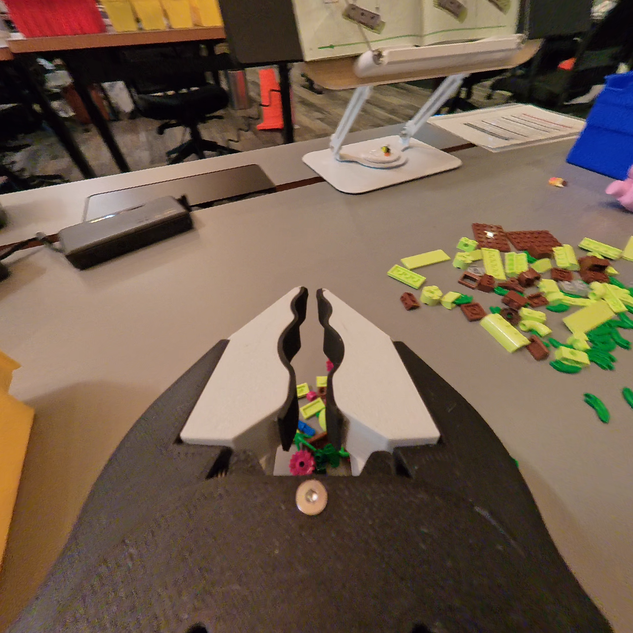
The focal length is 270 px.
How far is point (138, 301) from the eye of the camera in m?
0.250

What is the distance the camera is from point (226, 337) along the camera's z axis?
222mm

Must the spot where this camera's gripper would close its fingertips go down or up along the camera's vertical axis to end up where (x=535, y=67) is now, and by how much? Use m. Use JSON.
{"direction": "up", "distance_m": 1.491}

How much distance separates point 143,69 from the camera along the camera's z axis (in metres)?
1.195

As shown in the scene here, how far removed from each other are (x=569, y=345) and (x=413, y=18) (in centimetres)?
33.9

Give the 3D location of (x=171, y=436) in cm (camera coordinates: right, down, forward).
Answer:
(-3.5, 2.9, 6.4)

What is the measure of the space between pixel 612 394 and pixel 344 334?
0.218 meters

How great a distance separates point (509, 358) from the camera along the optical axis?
0.204 metres

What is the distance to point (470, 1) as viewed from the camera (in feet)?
0.913

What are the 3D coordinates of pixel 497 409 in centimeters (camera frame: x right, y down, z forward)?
(12.3, 6.3, 17.9)

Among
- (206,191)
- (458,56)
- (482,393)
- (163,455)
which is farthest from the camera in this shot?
(206,191)

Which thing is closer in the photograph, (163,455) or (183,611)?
(183,611)

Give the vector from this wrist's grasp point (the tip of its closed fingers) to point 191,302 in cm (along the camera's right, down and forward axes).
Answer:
(-11.7, 0.1, 9.5)

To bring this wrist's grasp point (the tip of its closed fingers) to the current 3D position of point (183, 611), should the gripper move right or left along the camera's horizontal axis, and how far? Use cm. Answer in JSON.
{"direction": "left", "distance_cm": 1.9}

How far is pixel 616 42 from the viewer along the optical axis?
147.7cm

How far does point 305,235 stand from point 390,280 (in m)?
0.117

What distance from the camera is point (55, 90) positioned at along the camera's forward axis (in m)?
2.978

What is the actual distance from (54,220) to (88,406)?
306 mm

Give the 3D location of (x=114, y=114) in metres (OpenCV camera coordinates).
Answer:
(-2.258, -2.258, 2.964)

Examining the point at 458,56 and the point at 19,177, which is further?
the point at 19,177

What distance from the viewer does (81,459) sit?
0.538 feet

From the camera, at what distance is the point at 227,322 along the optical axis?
0.760ft

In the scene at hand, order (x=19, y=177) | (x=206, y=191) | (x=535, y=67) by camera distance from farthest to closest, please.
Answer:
(x=535, y=67) → (x=19, y=177) → (x=206, y=191)

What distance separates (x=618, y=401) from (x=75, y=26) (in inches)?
71.12

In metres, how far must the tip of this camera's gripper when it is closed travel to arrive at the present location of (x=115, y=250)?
0.262

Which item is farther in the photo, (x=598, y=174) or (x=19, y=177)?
(x=19, y=177)

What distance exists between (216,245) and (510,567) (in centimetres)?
32.3
